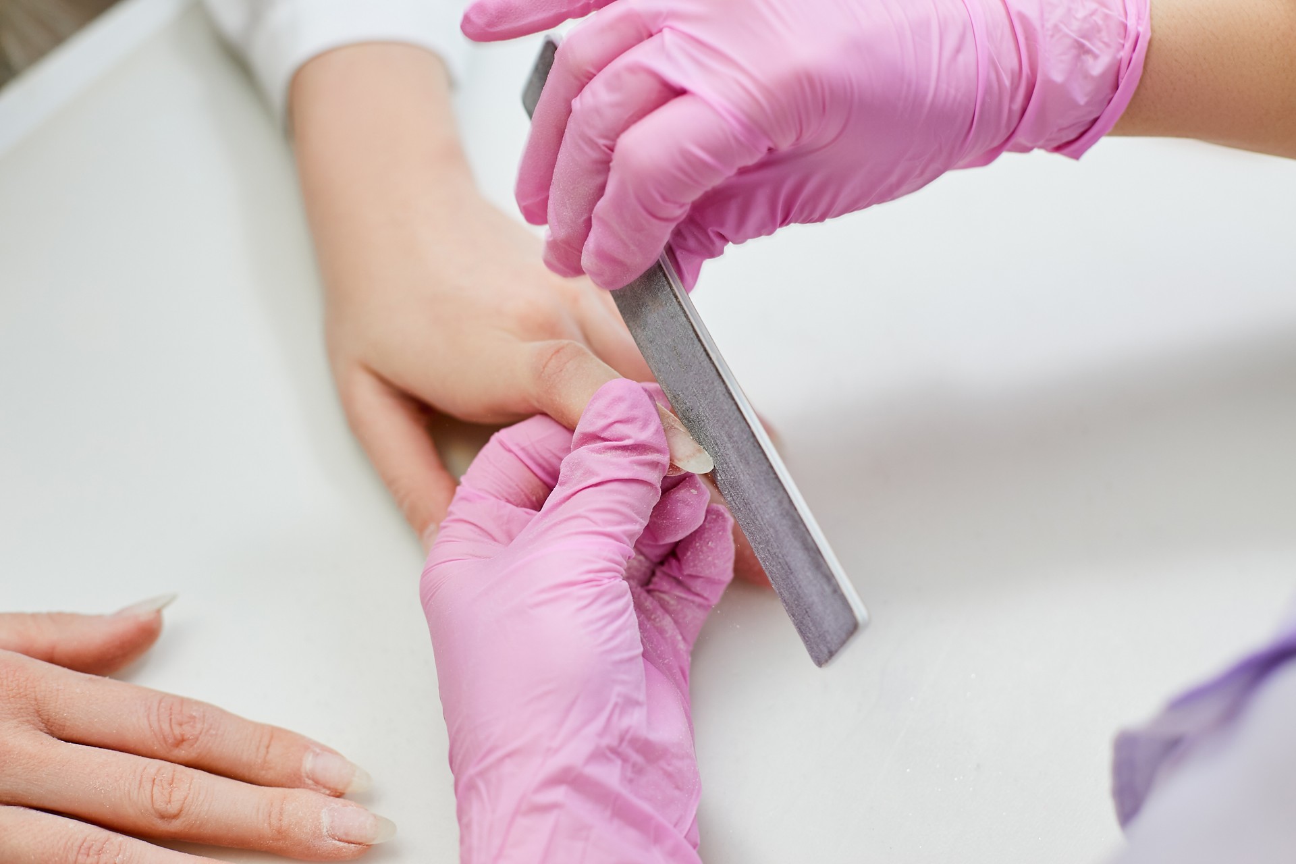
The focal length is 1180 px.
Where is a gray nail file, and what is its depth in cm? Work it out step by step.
Pixel: (735, 447)
Endpoints: (533, 74), (844, 644)
Apparent size = √((844 − 533)² + (644 − 74)²) = 649 px
Actual size ≈ 16.5 cm
Depth = focal length × actual size ÷ apparent size = 1180 × 16.5 ÷ 649 = 30.0 cm
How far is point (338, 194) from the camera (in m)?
0.42
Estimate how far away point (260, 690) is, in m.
0.35
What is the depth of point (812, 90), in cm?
30.4
